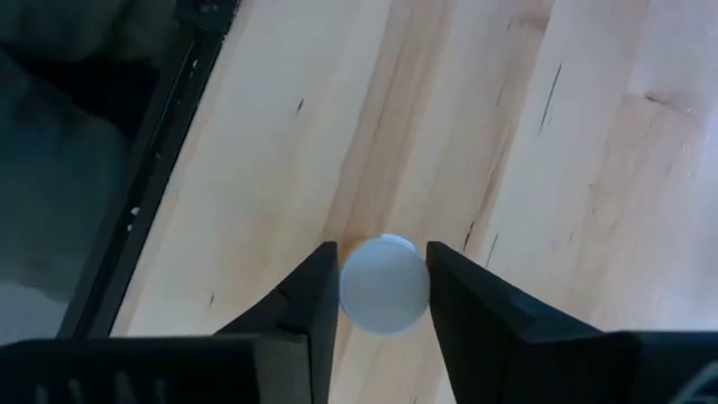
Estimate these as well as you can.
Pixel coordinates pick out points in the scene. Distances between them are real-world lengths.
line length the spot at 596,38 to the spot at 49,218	10.0 inches
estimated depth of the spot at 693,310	6.5 inches
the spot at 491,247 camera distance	6.3 inches
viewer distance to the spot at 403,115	6.4 inches
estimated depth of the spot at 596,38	6.7 inches
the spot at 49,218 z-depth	5.9 inches
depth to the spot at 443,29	6.6 inches
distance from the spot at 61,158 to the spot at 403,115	5.7 inches
